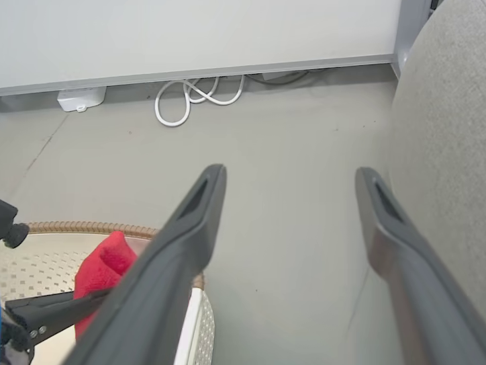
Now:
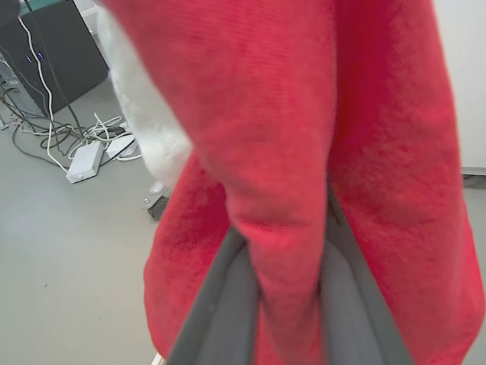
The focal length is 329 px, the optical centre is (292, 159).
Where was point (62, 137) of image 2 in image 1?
out of view
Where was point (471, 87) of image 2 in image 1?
out of view
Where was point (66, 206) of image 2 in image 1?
out of view
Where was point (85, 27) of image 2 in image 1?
out of view
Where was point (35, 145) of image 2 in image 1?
out of view
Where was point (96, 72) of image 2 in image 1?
out of view
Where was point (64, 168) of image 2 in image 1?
out of view
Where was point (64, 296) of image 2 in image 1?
out of view
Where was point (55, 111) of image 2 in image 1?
out of view
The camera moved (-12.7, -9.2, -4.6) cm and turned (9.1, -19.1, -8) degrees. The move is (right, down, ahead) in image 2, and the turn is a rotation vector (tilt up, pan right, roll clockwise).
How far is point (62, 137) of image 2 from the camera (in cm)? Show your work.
Same point in image 1: out of view, so can't triangulate
Depth by eye ≈ 139.7 cm
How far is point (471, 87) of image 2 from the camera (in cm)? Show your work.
Same point in image 1: out of view, so can't triangulate
Depth by eye ≈ 58.3 cm
